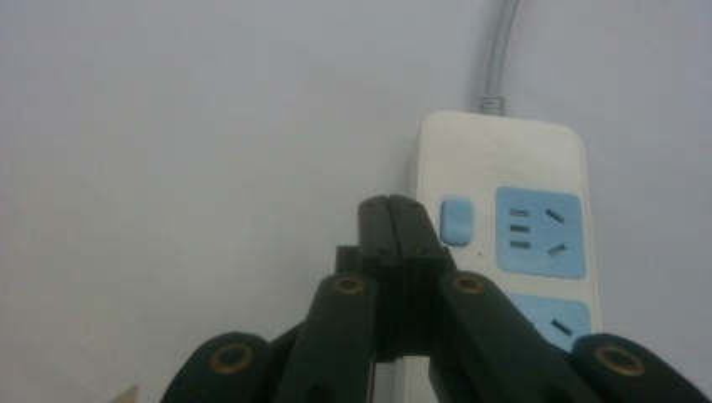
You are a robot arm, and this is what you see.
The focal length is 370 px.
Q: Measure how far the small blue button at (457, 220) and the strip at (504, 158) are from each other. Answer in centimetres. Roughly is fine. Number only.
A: 4
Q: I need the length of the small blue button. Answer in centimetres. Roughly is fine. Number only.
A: 2
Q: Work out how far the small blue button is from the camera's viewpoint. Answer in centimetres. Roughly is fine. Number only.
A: 14
